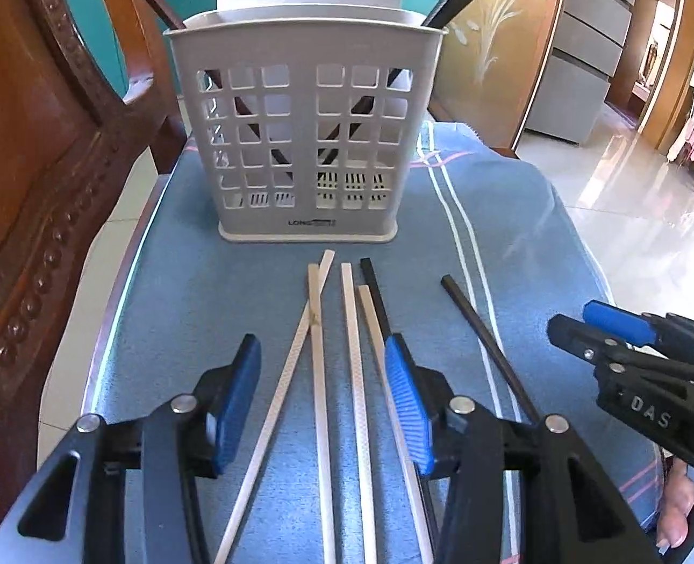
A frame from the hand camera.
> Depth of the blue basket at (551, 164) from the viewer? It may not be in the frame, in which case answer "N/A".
N/A
